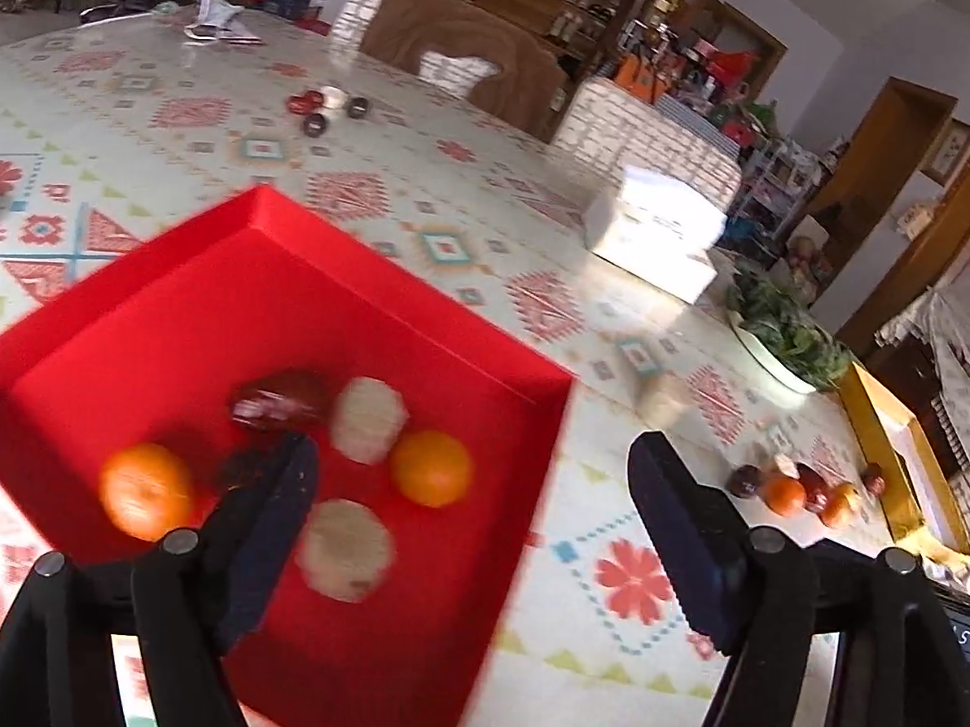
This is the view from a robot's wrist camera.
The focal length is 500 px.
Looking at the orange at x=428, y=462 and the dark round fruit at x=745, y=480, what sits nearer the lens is the orange.
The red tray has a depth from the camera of eleven inches.
